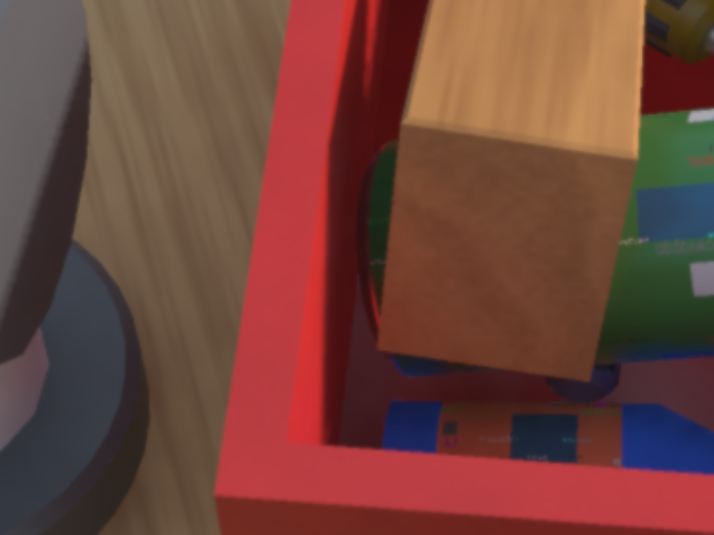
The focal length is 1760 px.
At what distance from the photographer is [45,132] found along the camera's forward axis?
431 mm

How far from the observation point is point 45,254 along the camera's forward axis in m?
0.447

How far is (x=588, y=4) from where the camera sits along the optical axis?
446 mm

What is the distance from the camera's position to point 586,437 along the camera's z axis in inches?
19.01

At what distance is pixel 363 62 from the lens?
51.9cm

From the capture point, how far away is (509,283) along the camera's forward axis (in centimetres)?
42.7

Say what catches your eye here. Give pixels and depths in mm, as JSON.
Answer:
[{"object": "block", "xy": [519, 140], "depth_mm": 400}]

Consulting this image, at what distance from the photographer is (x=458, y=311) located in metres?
0.435
